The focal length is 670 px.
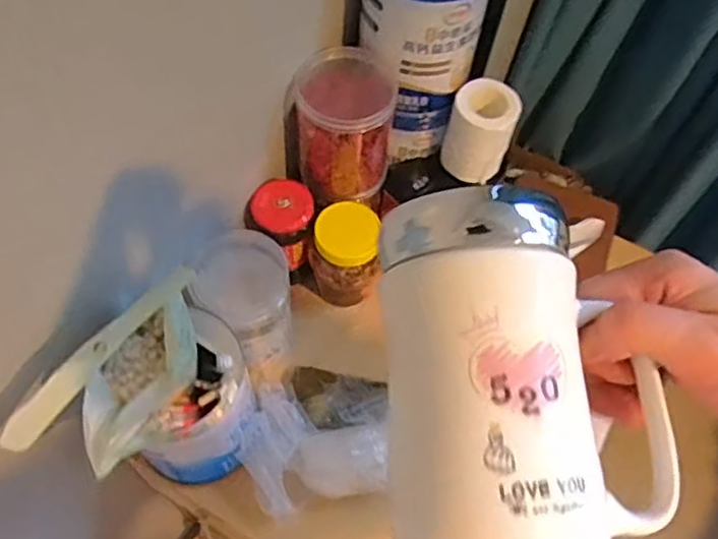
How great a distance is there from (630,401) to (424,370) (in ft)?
0.318

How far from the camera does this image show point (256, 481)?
652mm

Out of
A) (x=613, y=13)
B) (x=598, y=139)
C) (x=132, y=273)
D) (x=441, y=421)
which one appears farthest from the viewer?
(x=598, y=139)

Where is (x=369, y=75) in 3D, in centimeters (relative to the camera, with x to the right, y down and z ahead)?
(1.1, -19.9, 68.7)

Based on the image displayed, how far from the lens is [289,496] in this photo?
2.152ft

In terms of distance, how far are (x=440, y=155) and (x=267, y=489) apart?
16.09 inches

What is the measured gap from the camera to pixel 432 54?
64.2 centimetres

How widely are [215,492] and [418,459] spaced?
502 mm

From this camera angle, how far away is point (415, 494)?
0.229 meters

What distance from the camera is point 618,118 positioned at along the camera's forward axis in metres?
1.024

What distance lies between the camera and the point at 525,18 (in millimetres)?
843

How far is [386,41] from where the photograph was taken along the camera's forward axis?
2.092 feet

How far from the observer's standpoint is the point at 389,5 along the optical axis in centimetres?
61.3

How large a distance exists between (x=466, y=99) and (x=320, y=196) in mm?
186

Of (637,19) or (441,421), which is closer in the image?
(441,421)

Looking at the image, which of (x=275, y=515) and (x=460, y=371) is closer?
(x=460, y=371)

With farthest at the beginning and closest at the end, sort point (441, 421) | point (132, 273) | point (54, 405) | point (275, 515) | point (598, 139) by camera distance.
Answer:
point (598, 139) → point (275, 515) → point (132, 273) → point (54, 405) → point (441, 421)

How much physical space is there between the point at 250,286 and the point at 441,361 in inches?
18.46

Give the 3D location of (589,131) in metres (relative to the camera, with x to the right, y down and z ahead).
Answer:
(0.375, -0.224, 1.085)

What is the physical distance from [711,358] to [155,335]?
1.342ft

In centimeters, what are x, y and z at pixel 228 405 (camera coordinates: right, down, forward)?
(-11.5, 12.0, 58.7)

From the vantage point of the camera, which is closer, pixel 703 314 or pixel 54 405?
pixel 703 314

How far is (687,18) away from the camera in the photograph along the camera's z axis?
2.727 feet
